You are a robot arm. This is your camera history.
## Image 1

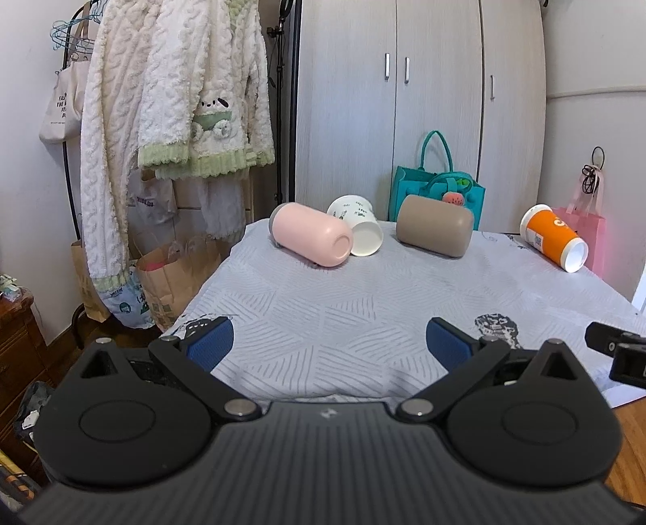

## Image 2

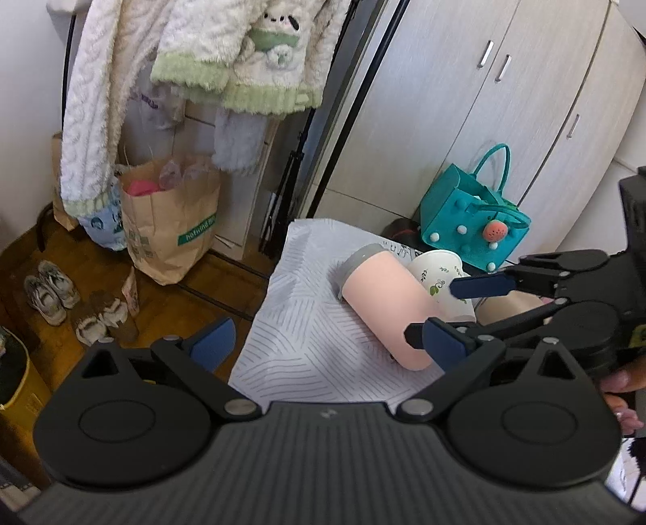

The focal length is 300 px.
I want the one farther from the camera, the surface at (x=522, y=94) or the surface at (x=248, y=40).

The surface at (x=522, y=94).

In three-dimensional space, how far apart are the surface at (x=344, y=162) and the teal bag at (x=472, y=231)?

16.9 inches.

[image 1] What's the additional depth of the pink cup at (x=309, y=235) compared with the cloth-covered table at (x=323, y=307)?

2.8 inches.

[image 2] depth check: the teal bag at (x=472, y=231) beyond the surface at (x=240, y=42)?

Yes.

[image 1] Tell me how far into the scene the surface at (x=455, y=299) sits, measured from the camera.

12.2 inches.

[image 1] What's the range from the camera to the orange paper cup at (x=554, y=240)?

16.3 inches.

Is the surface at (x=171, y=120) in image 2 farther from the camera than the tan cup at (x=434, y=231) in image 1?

Yes.

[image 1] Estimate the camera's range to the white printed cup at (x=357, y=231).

15.7 inches.

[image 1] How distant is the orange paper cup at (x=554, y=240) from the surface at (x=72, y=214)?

64.4 inches.

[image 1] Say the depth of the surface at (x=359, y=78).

36.2 inches.

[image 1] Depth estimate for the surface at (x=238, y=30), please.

27.0 inches.

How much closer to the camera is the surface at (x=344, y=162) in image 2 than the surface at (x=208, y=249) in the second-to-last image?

6.5 inches.

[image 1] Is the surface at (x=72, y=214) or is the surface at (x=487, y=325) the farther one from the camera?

The surface at (x=72, y=214).

